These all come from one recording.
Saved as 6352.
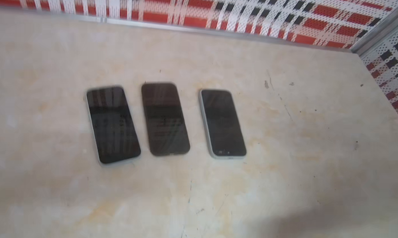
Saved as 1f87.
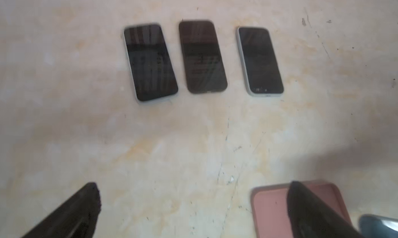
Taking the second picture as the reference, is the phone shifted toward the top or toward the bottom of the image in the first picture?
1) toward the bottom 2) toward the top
1) toward the bottom
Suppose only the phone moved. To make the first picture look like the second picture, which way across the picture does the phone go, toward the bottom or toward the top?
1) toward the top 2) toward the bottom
1) toward the top
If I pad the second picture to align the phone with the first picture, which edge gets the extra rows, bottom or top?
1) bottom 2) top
2) top
